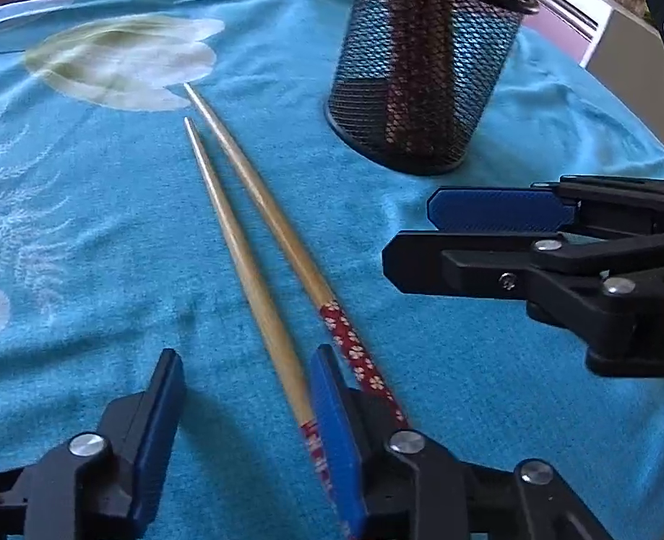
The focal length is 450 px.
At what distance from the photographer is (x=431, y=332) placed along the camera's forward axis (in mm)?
160

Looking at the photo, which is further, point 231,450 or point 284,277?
point 284,277

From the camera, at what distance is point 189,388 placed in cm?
12.4

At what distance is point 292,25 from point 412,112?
15.5cm

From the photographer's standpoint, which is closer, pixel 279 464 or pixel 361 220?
pixel 279 464

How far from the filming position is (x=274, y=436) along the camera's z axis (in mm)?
123

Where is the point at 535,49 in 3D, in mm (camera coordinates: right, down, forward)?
(243, -240, 424)

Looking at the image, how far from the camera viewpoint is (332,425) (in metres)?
0.096

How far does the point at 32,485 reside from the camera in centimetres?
5.7

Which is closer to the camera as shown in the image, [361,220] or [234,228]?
[234,228]

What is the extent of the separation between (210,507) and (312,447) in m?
0.034

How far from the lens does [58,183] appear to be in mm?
155

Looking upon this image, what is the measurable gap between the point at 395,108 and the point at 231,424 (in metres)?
0.151

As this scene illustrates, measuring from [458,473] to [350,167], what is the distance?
0.158m

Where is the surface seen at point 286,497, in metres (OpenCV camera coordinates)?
(-0.010, 0.064, 0.112)

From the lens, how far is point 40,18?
22.3cm

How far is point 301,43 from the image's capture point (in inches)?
10.83

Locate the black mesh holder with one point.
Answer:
(427,69)
